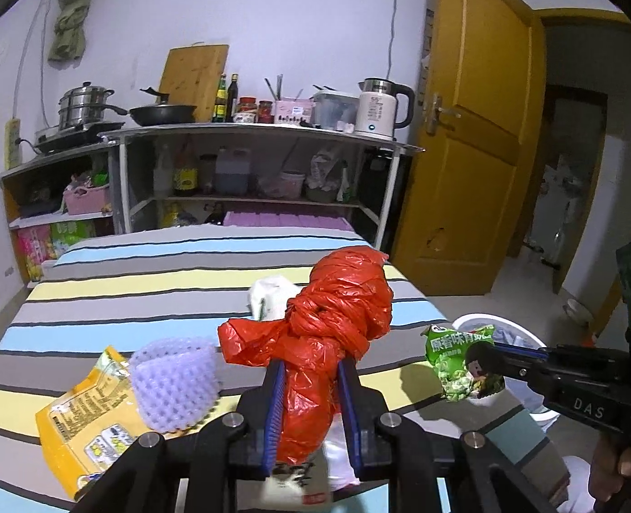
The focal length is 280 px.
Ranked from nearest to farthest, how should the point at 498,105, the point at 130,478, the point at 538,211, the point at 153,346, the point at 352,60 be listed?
the point at 130,478 < the point at 153,346 < the point at 498,105 < the point at 352,60 < the point at 538,211

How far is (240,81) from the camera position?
1.125 m

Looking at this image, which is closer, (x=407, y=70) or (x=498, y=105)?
(x=498, y=105)

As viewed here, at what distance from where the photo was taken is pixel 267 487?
5.19 inches

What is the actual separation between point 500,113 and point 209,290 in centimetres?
146.6

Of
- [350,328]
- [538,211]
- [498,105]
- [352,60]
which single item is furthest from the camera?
[538,211]

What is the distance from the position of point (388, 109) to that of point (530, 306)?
1.665 m

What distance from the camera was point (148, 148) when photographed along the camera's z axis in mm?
1066

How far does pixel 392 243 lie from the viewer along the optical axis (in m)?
1.306

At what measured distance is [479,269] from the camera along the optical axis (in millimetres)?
1439

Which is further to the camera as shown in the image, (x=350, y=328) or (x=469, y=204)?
(x=469, y=204)

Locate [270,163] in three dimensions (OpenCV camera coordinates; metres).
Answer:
(-0.221, -0.472, 1.339)

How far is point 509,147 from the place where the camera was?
111.5 centimetres

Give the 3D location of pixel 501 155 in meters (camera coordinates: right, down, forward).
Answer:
(0.937, -0.549, 1.128)

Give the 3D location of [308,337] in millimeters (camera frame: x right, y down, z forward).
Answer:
(-3, 36, 121)

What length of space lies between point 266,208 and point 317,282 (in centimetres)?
118.3

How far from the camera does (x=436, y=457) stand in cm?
5.7

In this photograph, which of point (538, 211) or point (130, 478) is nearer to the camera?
point (130, 478)

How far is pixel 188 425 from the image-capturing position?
154 mm

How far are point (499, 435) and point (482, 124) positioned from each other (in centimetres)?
132.1

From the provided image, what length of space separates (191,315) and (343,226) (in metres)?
0.980

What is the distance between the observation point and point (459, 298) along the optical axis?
145.9cm

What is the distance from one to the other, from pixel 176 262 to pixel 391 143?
84.3 cm
